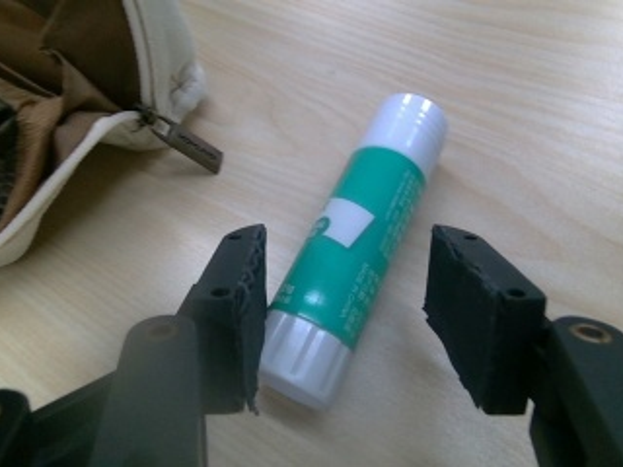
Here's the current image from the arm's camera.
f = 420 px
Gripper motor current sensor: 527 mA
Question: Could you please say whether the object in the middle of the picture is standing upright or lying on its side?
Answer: It is lying on its side.

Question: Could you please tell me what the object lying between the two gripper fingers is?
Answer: It is a glue stick with a green label.

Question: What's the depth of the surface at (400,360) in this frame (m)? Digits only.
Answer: 0.120

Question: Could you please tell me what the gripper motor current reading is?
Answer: 527 mA

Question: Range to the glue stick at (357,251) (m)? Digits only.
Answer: 0.111

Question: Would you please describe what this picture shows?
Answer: A green and white glue stick lies on a light wooden surface between two black gripper fingers, with part of a cream and brown zippered pouch at the upper left.

